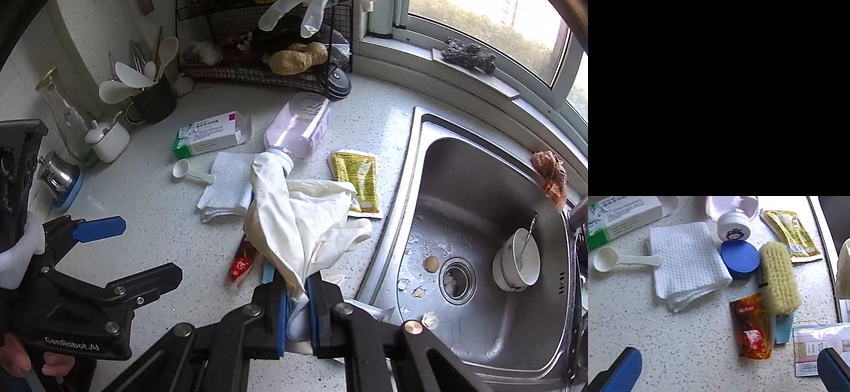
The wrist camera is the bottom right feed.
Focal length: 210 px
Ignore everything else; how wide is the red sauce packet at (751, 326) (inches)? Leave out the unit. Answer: 1.5
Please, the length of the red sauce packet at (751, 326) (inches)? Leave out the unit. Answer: 2.6
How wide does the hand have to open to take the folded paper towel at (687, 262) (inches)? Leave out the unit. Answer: 3.0
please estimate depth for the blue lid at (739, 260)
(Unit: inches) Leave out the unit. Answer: 8.8
